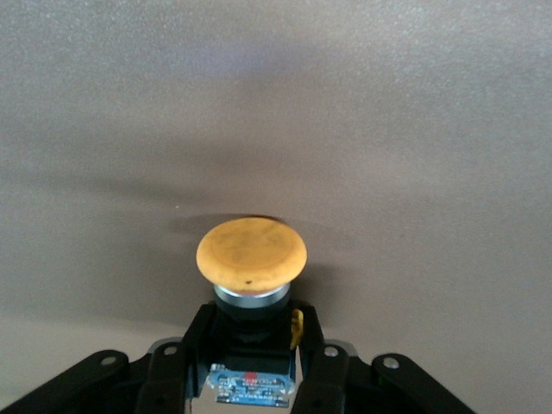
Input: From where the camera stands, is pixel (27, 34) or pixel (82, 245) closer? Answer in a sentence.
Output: Pixel (27, 34) is nearer.
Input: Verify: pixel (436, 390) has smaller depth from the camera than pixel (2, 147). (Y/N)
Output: Y
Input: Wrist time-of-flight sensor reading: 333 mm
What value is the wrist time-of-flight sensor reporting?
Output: 333 mm
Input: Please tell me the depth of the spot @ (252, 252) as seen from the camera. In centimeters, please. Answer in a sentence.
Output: The spot @ (252, 252) sits about 11.3 cm away.
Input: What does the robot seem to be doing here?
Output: It seems to be holding or positioning a yellow, round-topped object close to a plain grey surface.
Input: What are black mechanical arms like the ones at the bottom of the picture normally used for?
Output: They are normally used for gripping and holding objects.
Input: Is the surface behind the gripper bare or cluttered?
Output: Mostly bare
